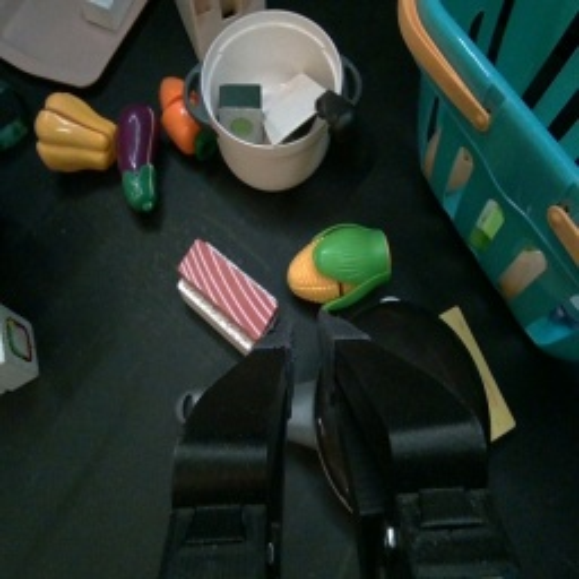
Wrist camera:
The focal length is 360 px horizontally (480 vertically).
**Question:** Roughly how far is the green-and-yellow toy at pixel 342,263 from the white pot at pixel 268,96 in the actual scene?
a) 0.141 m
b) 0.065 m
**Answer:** a

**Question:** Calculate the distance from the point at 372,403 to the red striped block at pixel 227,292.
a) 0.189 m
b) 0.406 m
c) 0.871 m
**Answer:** a

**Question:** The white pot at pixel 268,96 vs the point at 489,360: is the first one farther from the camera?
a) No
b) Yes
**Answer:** b

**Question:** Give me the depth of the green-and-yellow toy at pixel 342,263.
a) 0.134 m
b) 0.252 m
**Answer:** b

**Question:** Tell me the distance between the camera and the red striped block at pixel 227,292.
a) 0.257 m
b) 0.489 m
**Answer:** a

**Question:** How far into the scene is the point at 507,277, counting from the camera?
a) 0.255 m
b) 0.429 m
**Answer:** a

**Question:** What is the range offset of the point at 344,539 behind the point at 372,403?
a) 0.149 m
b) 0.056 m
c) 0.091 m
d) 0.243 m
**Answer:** a

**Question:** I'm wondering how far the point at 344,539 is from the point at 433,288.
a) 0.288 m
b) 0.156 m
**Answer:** b

